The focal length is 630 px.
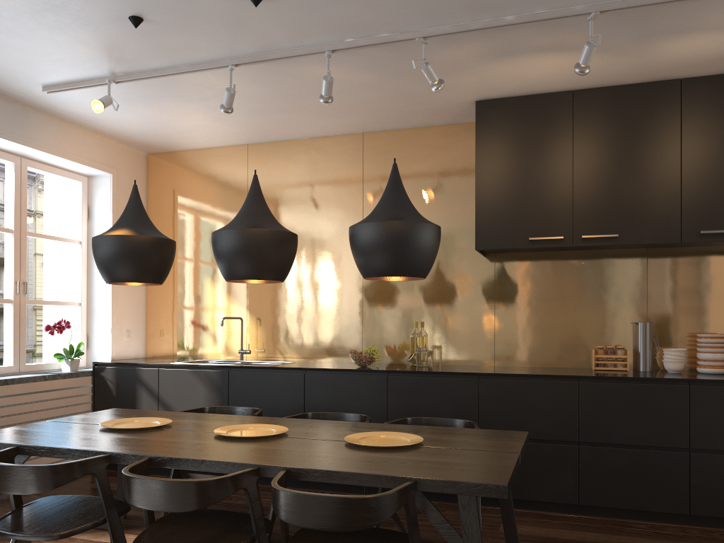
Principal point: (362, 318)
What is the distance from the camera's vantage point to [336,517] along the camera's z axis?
6.45 feet

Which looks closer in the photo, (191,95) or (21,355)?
(191,95)

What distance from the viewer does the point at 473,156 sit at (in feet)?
16.0

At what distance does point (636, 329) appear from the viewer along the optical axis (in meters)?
4.36

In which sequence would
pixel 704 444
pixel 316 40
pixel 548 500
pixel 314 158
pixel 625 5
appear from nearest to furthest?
pixel 625 5, pixel 316 40, pixel 704 444, pixel 548 500, pixel 314 158

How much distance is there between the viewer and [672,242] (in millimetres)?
3988

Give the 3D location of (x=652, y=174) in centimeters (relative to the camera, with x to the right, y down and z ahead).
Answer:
(188, -93, 403)

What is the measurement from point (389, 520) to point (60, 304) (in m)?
3.28

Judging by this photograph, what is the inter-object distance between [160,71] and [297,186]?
167cm

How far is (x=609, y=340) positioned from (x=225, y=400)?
9.47 feet

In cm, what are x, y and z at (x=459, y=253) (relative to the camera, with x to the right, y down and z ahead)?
(76, -51, 490)

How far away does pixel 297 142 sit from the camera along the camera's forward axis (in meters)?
5.35

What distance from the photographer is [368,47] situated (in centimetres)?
350

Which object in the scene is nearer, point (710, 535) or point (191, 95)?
point (710, 535)

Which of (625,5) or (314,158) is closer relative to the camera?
(625,5)

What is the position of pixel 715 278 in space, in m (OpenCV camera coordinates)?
(2.45, -0.28, 4.33)

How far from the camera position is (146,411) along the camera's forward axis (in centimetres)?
374

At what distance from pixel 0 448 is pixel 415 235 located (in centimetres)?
205

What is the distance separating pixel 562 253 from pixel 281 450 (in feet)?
9.62

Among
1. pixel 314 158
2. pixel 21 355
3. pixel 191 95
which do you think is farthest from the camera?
pixel 314 158

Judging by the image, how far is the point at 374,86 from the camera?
13.6ft

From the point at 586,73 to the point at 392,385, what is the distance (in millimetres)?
2264

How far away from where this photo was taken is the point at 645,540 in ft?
11.5
